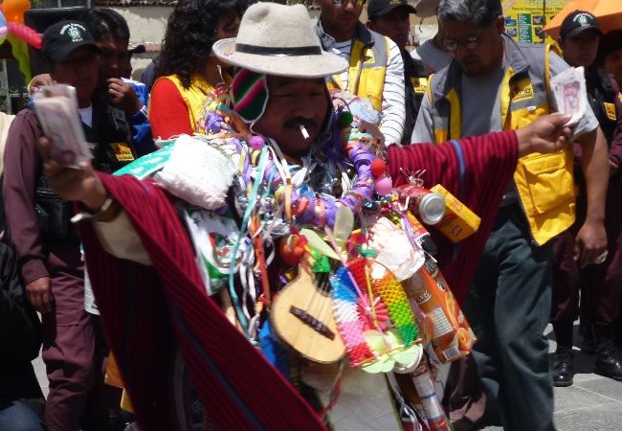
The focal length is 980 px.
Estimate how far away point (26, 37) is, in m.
5.184
